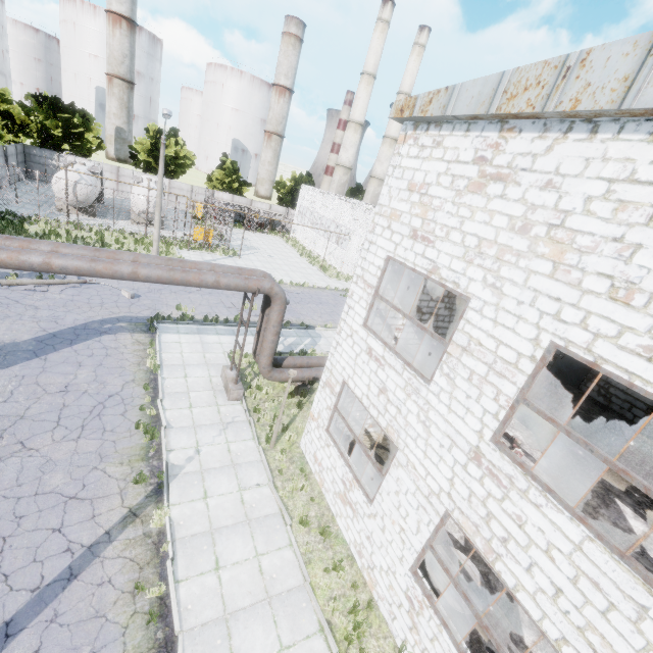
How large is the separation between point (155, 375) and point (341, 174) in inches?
1862

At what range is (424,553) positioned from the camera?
7.17 meters

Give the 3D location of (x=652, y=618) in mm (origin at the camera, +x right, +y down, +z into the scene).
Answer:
(4009, 3595, 4016)

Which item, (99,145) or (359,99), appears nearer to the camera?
(99,145)

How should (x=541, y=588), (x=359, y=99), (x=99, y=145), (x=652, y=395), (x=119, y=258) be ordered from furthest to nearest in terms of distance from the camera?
(x=359, y=99) > (x=99, y=145) > (x=119, y=258) > (x=541, y=588) > (x=652, y=395)

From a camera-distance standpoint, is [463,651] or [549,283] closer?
[549,283]

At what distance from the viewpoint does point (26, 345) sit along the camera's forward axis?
13.3 m

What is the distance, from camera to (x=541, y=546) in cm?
512

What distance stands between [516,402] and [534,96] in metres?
4.98

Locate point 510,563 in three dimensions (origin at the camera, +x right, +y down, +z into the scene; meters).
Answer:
(3.11, 4.00, 5.51)

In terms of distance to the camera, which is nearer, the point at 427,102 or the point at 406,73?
the point at 427,102

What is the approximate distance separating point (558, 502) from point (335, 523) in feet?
22.5

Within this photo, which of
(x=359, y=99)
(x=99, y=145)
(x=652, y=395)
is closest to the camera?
(x=652, y=395)

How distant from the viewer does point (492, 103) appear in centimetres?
583

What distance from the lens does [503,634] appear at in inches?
320

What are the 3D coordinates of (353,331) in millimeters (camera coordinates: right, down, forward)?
(807, 137, 9742)

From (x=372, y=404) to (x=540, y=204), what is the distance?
583 centimetres

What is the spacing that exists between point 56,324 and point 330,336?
14575mm

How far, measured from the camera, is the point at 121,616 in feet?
22.3

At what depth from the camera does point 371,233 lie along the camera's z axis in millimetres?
9172

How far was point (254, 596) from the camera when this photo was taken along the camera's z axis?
25.4 ft

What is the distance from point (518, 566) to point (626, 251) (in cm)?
515

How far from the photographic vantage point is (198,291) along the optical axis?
2288 cm
